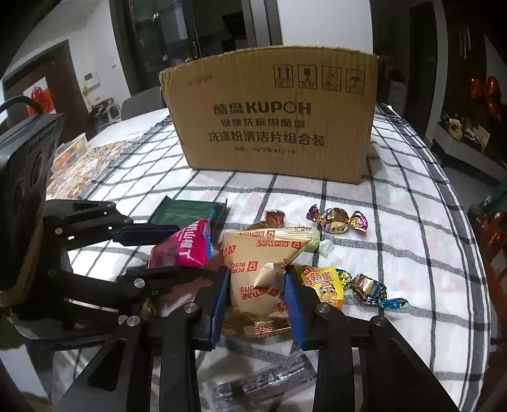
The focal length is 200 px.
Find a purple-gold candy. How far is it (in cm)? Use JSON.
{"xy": [335, 221], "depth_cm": 16.0}
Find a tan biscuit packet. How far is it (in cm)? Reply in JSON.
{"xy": [257, 256], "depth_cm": 11.5}
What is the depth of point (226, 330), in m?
0.112
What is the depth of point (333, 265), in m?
0.150
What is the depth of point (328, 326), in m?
0.065
